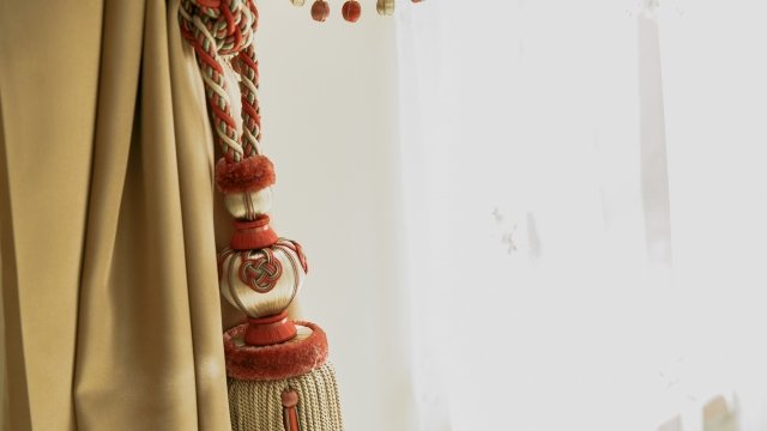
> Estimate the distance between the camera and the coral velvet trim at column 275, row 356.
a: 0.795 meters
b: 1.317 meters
a
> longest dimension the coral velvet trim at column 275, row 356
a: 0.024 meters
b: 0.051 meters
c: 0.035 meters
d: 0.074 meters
d
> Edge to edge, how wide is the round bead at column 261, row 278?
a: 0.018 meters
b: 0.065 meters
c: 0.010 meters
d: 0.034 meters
b
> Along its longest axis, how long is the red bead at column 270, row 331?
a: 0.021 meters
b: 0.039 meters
b
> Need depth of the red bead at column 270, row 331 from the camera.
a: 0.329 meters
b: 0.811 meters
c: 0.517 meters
b
